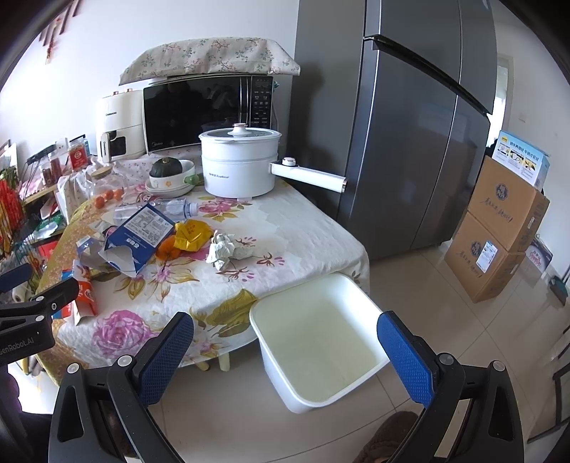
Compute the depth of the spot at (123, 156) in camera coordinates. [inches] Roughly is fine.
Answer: 24 inches.
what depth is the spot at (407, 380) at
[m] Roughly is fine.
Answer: 0.07 meters.
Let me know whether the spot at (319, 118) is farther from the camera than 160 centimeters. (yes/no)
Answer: No.
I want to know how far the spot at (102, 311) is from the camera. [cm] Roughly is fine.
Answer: 26 centimeters.
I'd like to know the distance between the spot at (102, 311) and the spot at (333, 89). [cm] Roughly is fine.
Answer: 83 centimeters.
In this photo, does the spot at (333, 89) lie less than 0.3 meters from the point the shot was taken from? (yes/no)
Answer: No.
